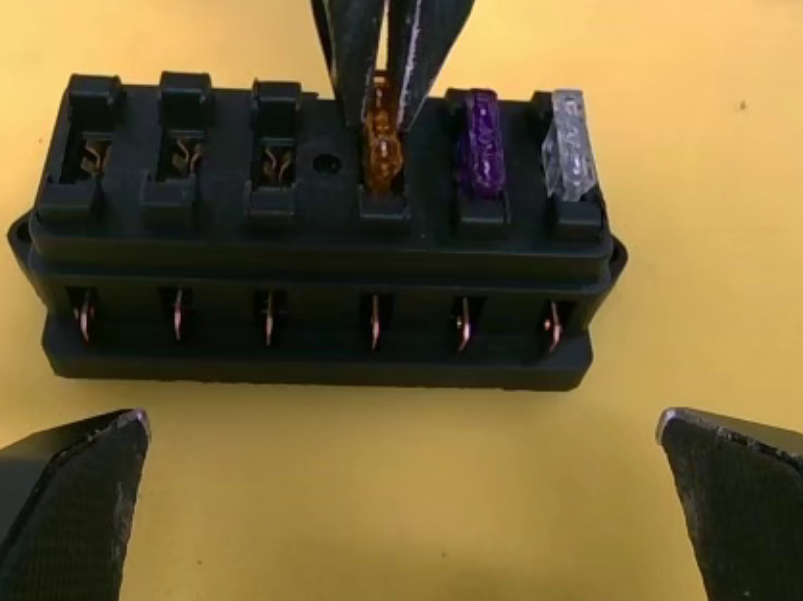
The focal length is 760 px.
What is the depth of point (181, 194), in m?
0.11
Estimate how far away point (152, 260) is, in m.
0.12
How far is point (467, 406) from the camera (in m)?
0.13
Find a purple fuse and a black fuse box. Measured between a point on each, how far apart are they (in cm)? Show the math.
Purple fuse: pixel (481, 150), depth ≈ 11.4 cm
Black fuse box: pixel (204, 237), depth ≈ 11.2 cm
Difference across the image ≈ 4.4 cm
Depth difference = 11.4 - 11.2 = 0.2 cm
Total distance = sqrt(difference across the image^2 + depth difference^2) = sqrt(4.4^2 + 0.2^2) = 4.4 cm
